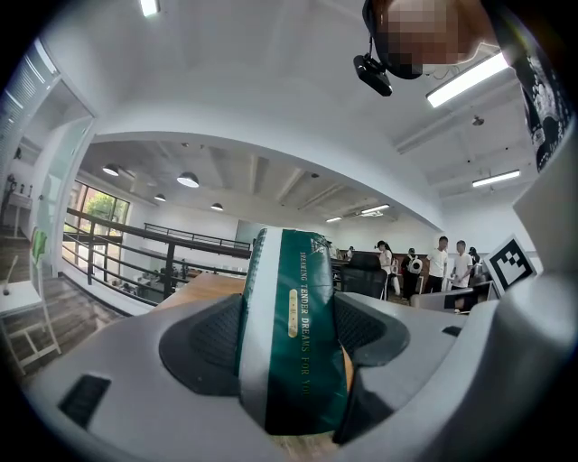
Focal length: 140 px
distance from pixel <405, 254> to pixel <359, 267>? Measure in feet. Number only.
=> 13.9
Pixel <321, 120> is less than 3 ft from camera, true?
=> No.
How far away does pixel <360, 219> sit from the point where this was shot? Measure in feet. Number only.
=> 18.6
Pixel <300, 143> from pixel <321, 120>, distance? Measure in feet. Number only.
=> 2.4
What depth would a depth sensor at the camera report for pixel <390, 140>? Measure in feet. Number only.
=> 7.5
When you look at this photo, can you tell me which of the two, pixel <249, 209> or pixel <405, 254>, is positioned farther away from the camera that took it?
=> pixel <249, 209>
depth of pixel <359, 267>
Measure in feet. Number only.
=> 4.4
